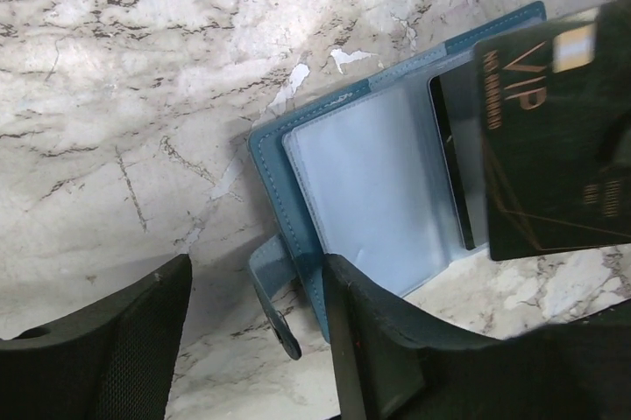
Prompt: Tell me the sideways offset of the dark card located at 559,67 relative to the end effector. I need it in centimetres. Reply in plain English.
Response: For the fingers to line up with the dark card located at 559,67, the hand should shift 9.3 cm right.

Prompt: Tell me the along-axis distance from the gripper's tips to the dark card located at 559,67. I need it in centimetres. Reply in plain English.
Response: Projected onto the approach axis, the distance from the fingertips to the dark card located at 559,67 comes to 2.5 cm.

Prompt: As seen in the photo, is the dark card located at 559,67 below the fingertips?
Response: No.

